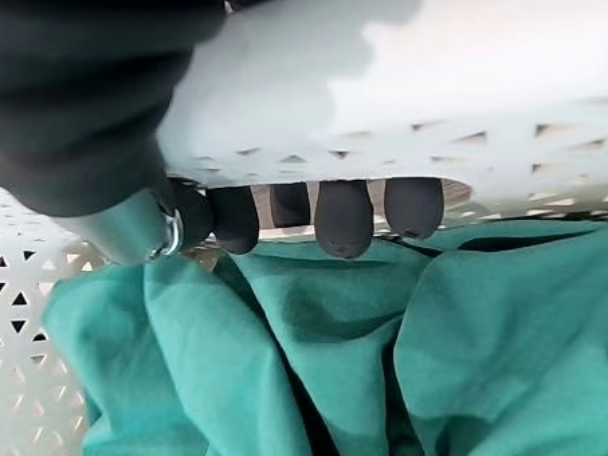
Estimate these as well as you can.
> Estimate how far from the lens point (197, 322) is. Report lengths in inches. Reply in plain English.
The estimated depth of point (197, 322) from the camera is 5.4 in.
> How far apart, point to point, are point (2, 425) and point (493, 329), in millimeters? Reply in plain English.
The direct distance between point (2, 425) and point (493, 329) works out to 193 mm.
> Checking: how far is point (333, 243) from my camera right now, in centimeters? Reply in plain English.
Looking through the camera, point (333, 243) is about 9.7 cm away.
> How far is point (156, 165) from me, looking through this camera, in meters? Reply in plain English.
The estimated depth of point (156, 165) from the camera is 0.070 m.
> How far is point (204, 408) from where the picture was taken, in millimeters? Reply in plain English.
Point (204, 408) has a depth from the camera of 131 mm.
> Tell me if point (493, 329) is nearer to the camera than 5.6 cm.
nope
